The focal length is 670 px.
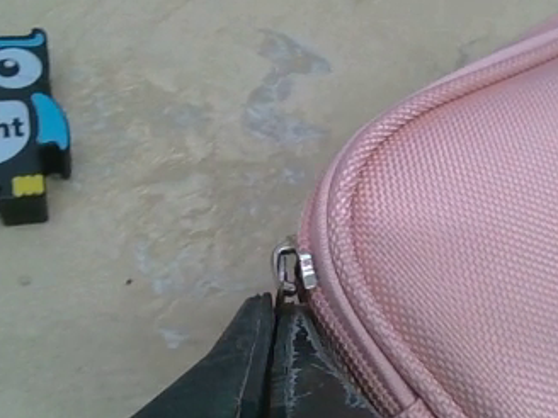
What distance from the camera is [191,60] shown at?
0.268 m

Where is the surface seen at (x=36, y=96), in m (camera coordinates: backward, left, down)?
(-0.222, 0.080, -0.037)

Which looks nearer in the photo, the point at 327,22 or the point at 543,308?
the point at 543,308

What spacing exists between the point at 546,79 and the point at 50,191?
16.2cm

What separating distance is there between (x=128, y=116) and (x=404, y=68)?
12.3 cm

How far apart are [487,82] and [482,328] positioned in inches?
2.78

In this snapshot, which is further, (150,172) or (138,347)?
(150,172)

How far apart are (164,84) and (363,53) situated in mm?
90

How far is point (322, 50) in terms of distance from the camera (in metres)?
0.287

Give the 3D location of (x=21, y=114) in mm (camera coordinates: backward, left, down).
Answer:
(-217, 83, -30)

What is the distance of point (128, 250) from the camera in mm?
222

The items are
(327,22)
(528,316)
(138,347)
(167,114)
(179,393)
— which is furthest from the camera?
(327,22)

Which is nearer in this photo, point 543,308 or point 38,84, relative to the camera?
point 543,308

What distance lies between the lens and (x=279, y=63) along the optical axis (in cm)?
27.7

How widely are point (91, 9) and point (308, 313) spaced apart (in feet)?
0.612

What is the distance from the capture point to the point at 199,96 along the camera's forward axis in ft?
0.854

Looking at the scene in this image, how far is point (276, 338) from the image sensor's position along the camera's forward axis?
12.0 centimetres

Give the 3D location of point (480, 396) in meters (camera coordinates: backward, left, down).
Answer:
(-0.136, -0.042, 0.039)

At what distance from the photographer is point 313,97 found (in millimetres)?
272

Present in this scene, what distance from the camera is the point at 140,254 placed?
0.222 m

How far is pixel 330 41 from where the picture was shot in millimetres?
291

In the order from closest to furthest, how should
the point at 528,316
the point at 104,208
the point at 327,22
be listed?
1. the point at 528,316
2. the point at 104,208
3. the point at 327,22
